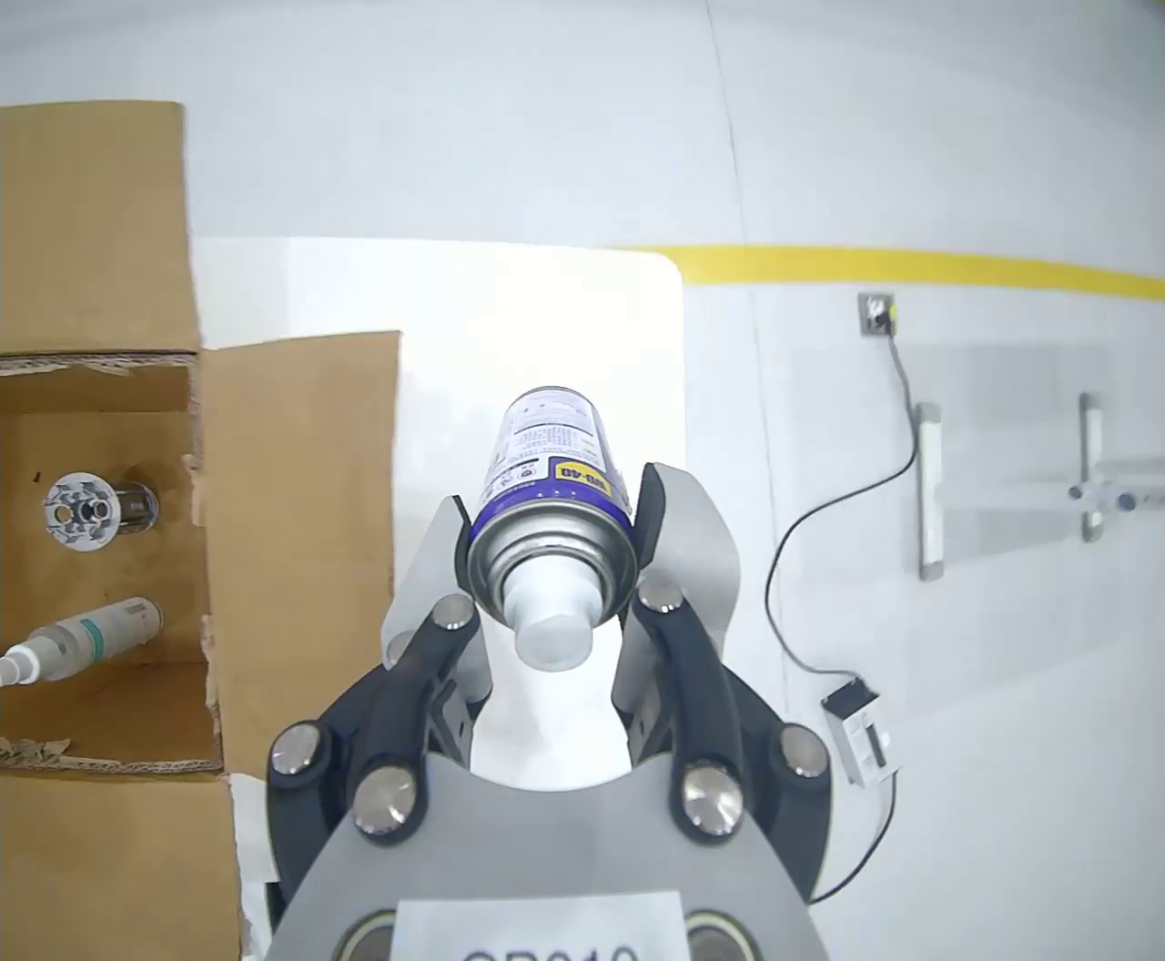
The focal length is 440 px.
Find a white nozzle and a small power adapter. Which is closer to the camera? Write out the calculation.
White nozzle: at (552, 599), depth ≈ 9.6 cm
Small power adapter: at (856, 719), depth ≈ 102.3 cm
Compare the depths: 9.6 < 102.3
Answer: white nozzle
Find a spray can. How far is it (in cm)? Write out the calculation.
Location: (552, 555)
Endpoints: (470, 541), (629, 517)
Span in the image = √((629 − 470)² + (541 − 517)²) = 161 px
True span ≈ 3.9 cm
Depth = focal length × true span ÷ span in the image = 440 × 3.9 ÷ 161 = 10.7 cm
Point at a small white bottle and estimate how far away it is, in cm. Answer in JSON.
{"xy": [131, 619], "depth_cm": 33.0}
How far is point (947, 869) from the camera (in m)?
1.180
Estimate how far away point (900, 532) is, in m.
1.159
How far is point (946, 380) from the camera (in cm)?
122.4
